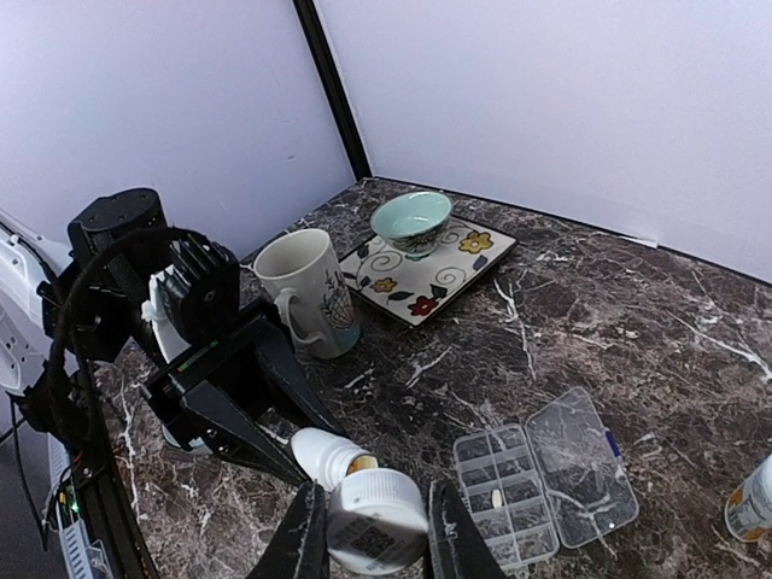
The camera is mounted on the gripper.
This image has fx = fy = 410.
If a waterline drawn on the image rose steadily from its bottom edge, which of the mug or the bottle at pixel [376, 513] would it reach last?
the mug

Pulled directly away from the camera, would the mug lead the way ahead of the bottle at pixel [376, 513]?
yes

